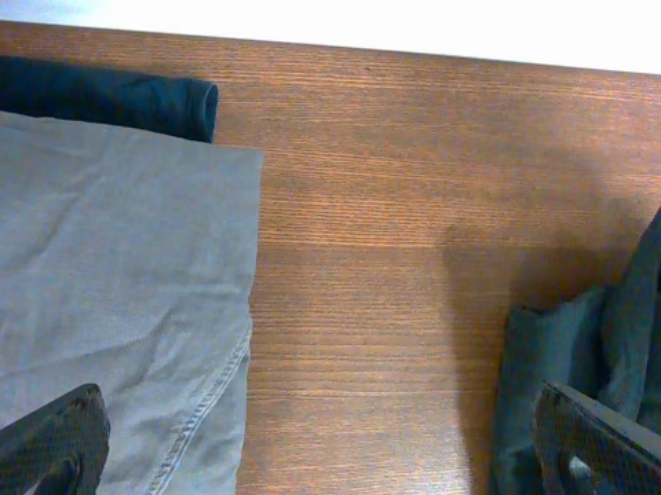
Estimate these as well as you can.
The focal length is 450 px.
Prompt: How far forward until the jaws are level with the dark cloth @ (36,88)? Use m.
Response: Around 0.222 metres.

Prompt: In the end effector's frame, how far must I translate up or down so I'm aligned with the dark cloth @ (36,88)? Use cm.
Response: Up: 4.0 centimetres.

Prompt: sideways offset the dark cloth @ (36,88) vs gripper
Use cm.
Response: Left: 18.0 centimetres.

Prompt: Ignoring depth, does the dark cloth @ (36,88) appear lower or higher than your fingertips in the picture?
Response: Higher.

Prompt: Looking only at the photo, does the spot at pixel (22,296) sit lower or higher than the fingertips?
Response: Higher.

